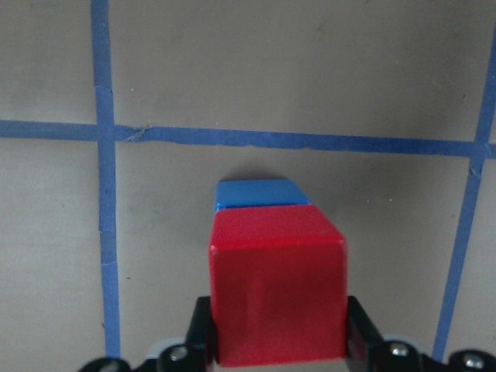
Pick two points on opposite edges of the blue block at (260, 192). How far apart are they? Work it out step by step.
Actual size ≈ 4.8 cm
Endpoints: (215, 197), (300, 189)
Apparent size = √((300 − 215)² + (197 − 189)²) = 85 px
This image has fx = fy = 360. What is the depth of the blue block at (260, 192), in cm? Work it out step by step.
Distance from the camera = focal length × actual size ÷ apparent size = 360 × 4.8 ÷ 85 = 20.3 cm
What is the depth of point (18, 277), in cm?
23.1
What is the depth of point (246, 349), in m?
0.129
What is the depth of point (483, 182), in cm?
24.0
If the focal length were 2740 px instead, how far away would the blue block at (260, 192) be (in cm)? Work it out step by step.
Distance from the camera = focal length × actual size ÷ apparent size = 2740 × 4.8 ÷ 85 = 154.7 cm
